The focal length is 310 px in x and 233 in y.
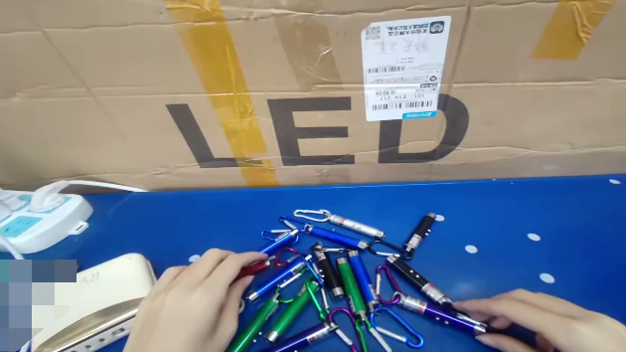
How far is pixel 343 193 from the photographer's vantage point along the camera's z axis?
441mm

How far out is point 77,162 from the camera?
1.389 ft

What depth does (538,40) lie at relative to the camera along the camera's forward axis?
251 millimetres

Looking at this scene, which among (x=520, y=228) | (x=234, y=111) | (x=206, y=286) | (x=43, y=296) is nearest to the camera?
(x=206, y=286)

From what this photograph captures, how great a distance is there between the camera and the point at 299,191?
1.465ft

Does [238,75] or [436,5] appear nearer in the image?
[436,5]

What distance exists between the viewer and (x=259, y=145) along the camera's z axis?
38.3 centimetres

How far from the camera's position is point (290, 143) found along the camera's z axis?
37.9 centimetres

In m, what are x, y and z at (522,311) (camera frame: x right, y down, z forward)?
(0.131, 0.112, 0.199)

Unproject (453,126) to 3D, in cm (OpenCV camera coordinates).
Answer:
(15.9, -7.4, 34.0)

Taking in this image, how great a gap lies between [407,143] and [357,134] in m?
0.06

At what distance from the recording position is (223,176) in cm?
43.5

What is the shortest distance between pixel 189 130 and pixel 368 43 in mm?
237

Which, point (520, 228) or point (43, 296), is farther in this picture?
point (520, 228)

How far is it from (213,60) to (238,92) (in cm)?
4.7

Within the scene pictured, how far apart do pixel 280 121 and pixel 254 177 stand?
125 millimetres

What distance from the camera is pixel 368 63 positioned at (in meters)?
0.28

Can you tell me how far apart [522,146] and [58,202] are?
56.5 cm

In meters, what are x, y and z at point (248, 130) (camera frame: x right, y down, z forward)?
(-0.075, -0.071, 0.366)

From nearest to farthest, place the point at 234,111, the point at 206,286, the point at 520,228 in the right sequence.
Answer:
the point at 206,286, the point at 234,111, the point at 520,228

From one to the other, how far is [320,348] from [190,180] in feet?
1.01

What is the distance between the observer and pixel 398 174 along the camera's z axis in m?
0.41

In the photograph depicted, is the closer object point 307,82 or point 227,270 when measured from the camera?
point 227,270
